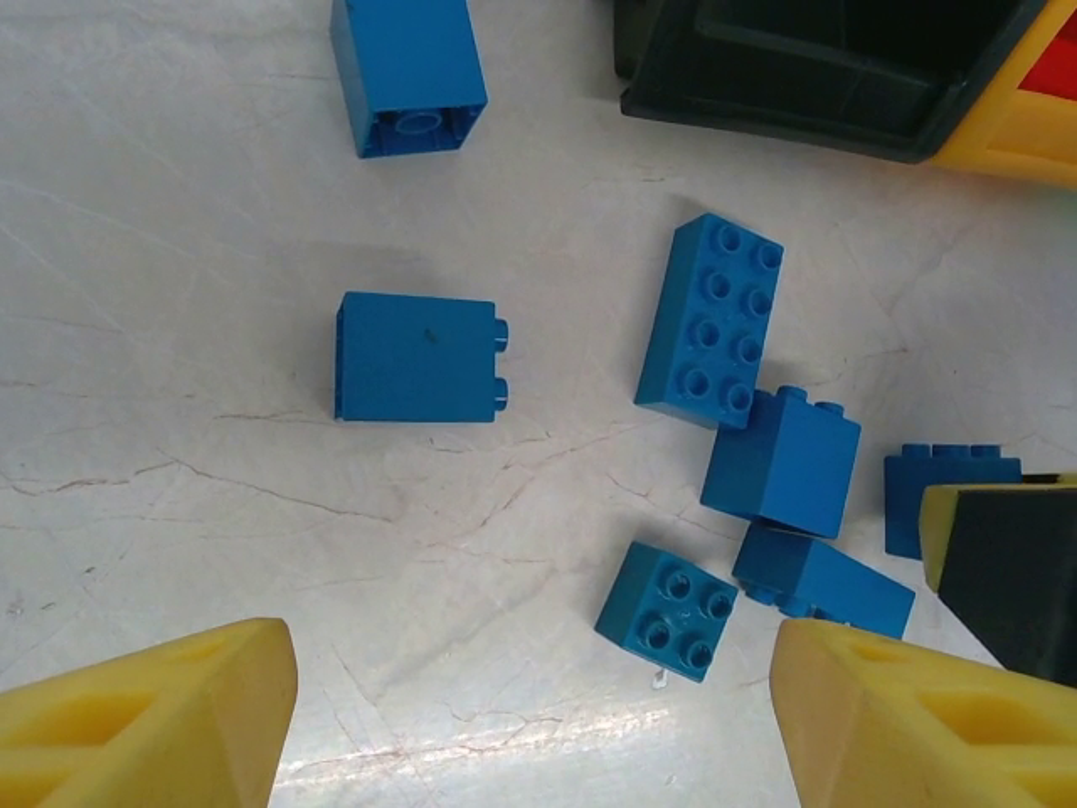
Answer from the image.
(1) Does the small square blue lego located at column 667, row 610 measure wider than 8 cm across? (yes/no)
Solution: no
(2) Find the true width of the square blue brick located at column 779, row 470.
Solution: 4.3 cm
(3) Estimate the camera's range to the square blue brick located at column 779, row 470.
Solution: 20.1 cm
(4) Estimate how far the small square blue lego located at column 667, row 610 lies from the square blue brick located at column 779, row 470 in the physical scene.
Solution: 5.5 cm
